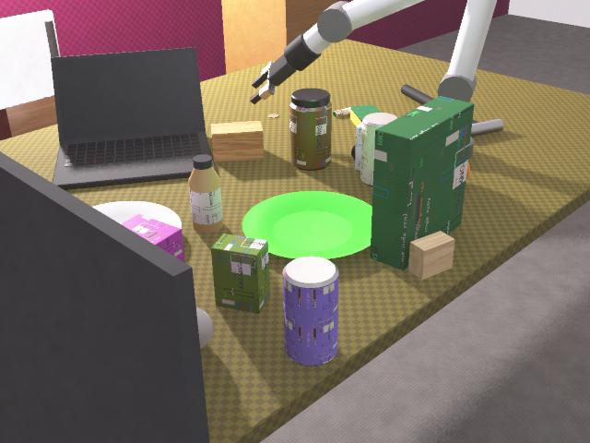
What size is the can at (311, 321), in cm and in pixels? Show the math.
Actual size ≈ 13.2 cm
Edge pixels: (311, 257), (311, 365)
Size in pixels = 365 - 257 = 108 px
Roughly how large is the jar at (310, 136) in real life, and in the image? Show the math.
Actual size ≈ 15.3 cm
Edge pixels: (310, 88), (310, 170)
Size in pixels = 170 - 88 = 82 px
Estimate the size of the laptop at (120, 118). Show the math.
Actual size ≈ 30.1 cm
Edge pixels: (57, 123), (203, 113)
Size in pixels = √((203 - 57)² + (123 - 113)²) = 146 px
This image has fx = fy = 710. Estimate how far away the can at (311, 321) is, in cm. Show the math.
Distance = focal length · actual size / size in pixels = 710 · 13.2 / 108 = 86.8 cm
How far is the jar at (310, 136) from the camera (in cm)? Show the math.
Distance = focal length · actual size / size in pixels = 710 · 15.3 / 82 = 132.5 cm
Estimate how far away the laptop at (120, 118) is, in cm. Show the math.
Distance = focal length · actual size / size in pixels = 710 · 30.1 / 146 = 146.4 cm
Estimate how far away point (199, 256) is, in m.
1.101
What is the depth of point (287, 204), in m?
1.222
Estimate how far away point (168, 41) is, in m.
3.590
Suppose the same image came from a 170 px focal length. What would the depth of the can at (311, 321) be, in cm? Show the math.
Distance = focal length · actual size / size in pixels = 170 · 13.2 / 108 = 20.8 cm
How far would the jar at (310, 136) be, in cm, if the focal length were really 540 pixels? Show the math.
Distance = focal length · actual size / size in pixels = 540 · 15.3 / 82 = 100.8 cm
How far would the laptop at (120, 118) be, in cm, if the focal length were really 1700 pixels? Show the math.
Distance = focal length · actual size / size in pixels = 1700 · 30.1 / 146 = 350.5 cm
